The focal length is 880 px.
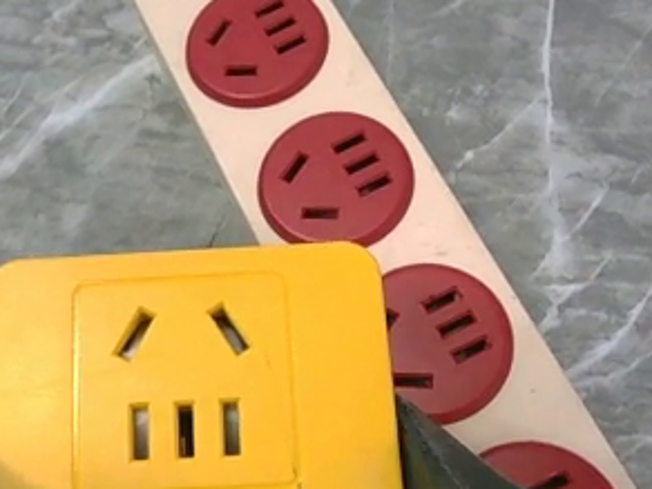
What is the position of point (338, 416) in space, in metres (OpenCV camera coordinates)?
(0.002, 0.024, 0.122)

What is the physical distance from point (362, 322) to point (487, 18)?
0.171 metres

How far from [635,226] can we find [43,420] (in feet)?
0.589

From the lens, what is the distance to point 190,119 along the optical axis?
0.231 m

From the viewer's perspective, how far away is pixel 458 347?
0.193 meters

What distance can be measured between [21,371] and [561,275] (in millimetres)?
159

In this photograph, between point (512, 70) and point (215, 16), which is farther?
point (512, 70)

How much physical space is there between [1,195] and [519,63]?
0.154 metres

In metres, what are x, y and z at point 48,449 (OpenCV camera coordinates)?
(-0.038, 0.028, 0.116)

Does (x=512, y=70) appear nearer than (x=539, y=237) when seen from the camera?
No

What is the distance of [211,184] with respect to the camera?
0.808 feet

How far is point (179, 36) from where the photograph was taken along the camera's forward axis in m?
0.233

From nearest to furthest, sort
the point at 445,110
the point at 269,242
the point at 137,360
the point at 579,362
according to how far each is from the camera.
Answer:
the point at 137,360, the point at 269,242, the point at 579,362, the point at 445,110

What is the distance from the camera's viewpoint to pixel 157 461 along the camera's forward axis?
11.6 centimetres

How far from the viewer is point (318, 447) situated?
0.120 meters

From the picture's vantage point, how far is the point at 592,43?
0.271 meters

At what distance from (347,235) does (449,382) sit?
4.1 centimetres

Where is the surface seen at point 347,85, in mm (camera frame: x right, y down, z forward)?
(5, -39, 223)

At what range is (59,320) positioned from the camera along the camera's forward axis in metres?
0.122

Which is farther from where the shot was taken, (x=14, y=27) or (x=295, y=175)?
(x=14, y=27)

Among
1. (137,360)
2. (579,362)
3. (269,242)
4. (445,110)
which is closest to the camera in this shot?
(137,360)

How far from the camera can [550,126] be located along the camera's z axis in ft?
0.849

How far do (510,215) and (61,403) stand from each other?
0.157m
